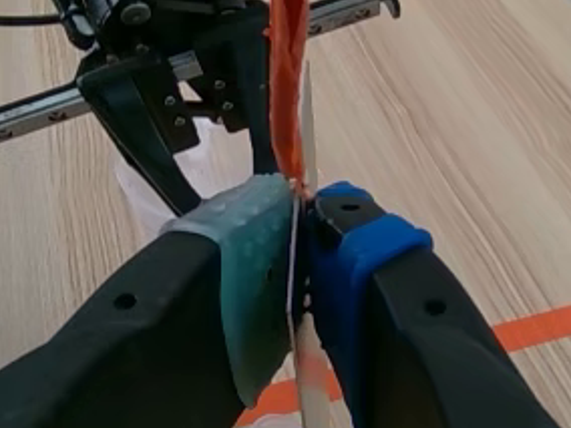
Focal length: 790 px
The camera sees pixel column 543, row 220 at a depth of 20.7in.
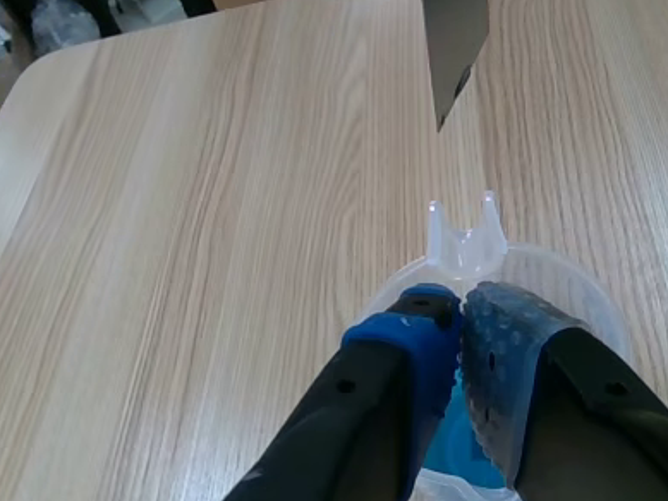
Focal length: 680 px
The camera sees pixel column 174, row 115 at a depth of 20.8in.
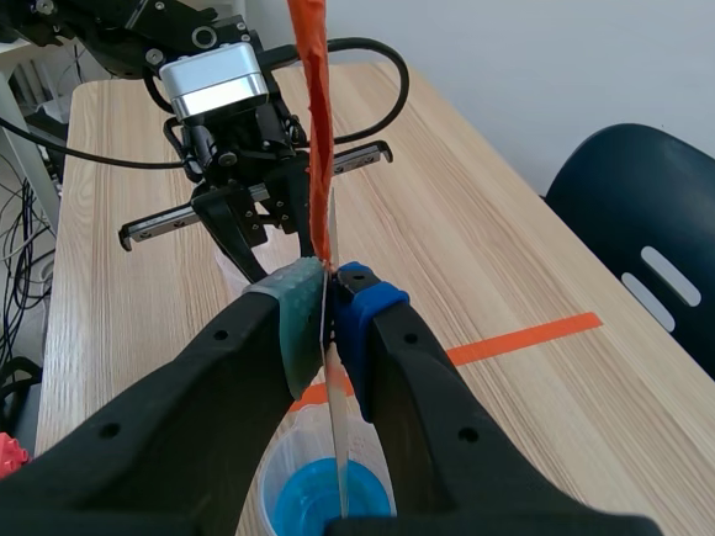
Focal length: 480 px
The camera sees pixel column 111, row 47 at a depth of 11.5in.
